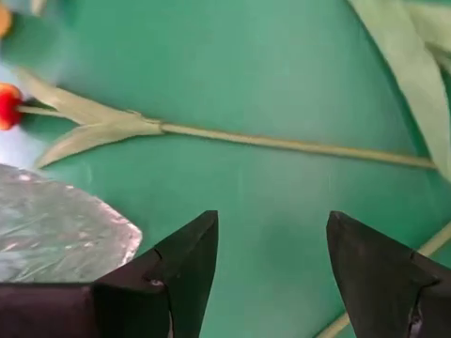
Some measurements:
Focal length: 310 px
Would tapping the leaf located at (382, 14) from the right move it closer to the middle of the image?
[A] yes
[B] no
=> [A] yes
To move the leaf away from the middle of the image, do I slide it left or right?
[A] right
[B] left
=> [A] right
